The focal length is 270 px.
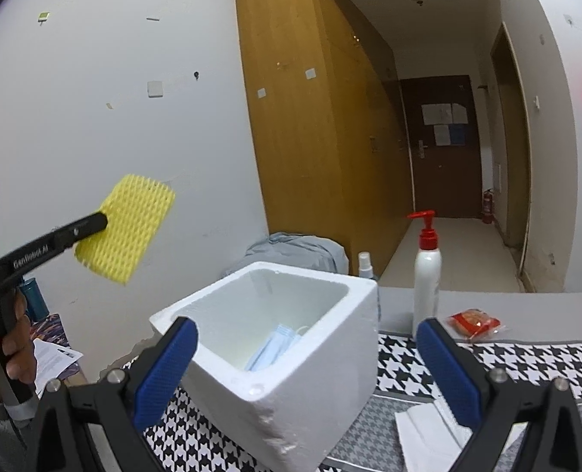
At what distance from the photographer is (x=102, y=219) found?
0.201 meters

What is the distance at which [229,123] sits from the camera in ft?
4.875

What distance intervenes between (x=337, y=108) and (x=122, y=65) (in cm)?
119.0

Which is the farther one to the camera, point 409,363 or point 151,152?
point 151,152

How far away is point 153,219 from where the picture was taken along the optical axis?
235mm

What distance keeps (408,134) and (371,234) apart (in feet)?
7.473

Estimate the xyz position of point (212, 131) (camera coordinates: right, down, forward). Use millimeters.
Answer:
(-456, -598, 1383)

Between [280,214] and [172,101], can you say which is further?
[280,214]

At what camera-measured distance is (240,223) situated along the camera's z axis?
1618 mm

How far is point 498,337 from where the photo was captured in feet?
0.974

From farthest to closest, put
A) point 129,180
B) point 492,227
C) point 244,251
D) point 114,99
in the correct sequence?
point 492,227, point 244,251, point 114,99, point 129,180

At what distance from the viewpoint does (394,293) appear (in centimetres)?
50.8

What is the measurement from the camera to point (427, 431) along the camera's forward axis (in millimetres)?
196

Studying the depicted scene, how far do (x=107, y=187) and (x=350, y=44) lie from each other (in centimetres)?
184.3

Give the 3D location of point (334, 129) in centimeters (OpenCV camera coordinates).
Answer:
(23.4, -58.8, 136.0)

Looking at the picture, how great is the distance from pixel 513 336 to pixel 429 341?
373mm

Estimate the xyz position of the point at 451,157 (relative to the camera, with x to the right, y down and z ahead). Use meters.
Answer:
(2.203, -1.117, 3.060)

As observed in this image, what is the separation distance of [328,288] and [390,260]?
2.318 metres

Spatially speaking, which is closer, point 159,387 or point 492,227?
point 159,387

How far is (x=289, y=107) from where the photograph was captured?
1455 mm

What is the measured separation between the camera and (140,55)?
3.064 ft

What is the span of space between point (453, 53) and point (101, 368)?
4700 mm

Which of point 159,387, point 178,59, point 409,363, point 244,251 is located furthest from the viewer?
point 244,251
